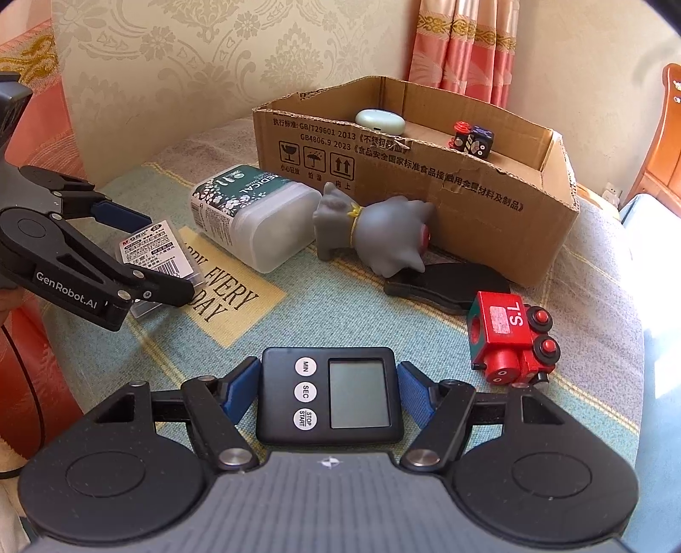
please estimate depth for the spot at pixel column 575, row 375
(in cm) Digits only.

16.0

For this image, determine the depth of the spot at pixel column 352, row 321. (in cm) Digits only.

18.8

depth of the spot at pixel column 179, row 371 relative to the spot at pixel column 520, row 413, how much more
(in cm) Digits only.

9.2

